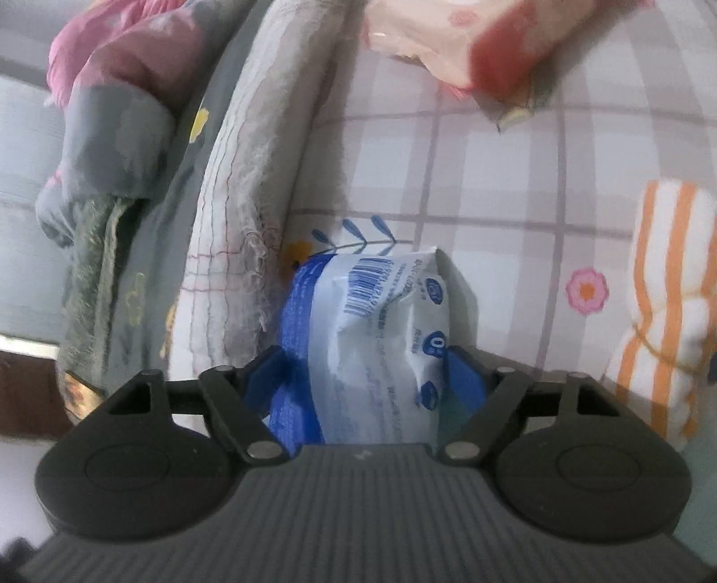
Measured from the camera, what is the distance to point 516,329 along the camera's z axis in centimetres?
15.1

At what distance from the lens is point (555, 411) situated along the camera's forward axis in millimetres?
76

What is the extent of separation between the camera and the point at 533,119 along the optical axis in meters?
0.15

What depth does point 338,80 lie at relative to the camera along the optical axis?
0.23 metres

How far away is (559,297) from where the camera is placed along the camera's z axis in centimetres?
14.0

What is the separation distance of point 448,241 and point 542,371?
84 millimetres

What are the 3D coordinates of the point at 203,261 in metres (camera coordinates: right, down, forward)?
(-0.105, -0.012, 0.199)

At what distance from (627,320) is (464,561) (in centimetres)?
13.7

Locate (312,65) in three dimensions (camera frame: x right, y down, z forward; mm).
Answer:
(-40, -161, 213)

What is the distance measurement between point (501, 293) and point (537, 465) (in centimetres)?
11.5

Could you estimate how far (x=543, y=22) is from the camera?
119mm

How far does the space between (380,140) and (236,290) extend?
0.13 metres

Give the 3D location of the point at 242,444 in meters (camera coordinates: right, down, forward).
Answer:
(-0.025, 0.034, 0.060)

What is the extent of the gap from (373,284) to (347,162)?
118mm

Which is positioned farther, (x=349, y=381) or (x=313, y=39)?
(x=313, y=39)

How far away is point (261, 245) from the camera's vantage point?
192 millimetres

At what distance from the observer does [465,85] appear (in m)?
0.15

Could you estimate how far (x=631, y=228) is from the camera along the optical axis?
0.12 meters

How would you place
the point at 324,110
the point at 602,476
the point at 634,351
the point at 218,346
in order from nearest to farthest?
the point at 602,476 → the point at 634,351 → the point at 218,346 → the point at 324,110

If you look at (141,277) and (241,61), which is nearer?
(241,61)

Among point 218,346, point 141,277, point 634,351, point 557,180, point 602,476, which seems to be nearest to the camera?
point 602,476

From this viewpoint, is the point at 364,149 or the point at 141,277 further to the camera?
the point at 141,277

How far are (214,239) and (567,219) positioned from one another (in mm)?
199
